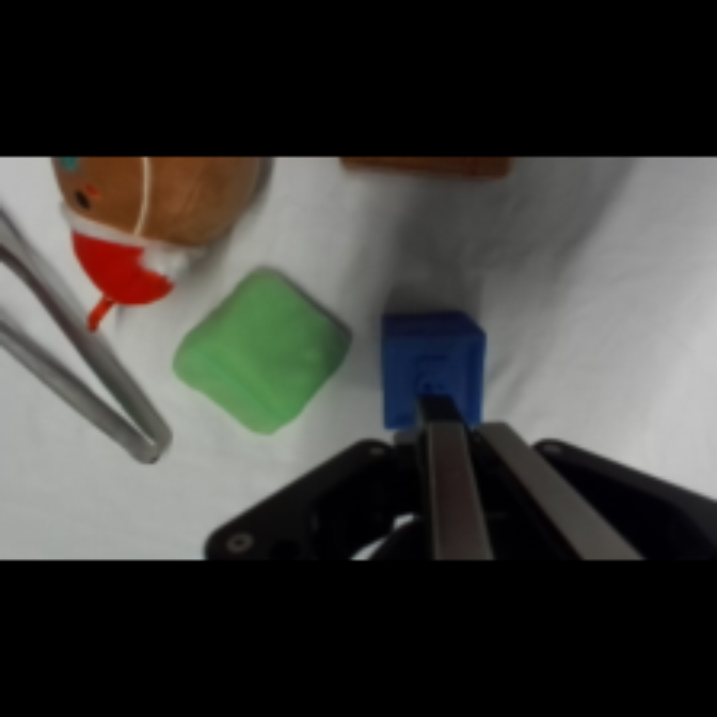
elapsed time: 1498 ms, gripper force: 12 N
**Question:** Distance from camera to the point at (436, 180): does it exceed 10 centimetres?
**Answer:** yes

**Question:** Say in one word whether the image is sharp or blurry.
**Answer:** Blurry

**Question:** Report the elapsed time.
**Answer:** 1498 ms

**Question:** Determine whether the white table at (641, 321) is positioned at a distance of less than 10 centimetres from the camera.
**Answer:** no

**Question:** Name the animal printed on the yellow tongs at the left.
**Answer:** The tongs are silvery metal, with no animal visible.

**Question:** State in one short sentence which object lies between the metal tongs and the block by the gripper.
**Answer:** The green object lies between the tongs and the block.

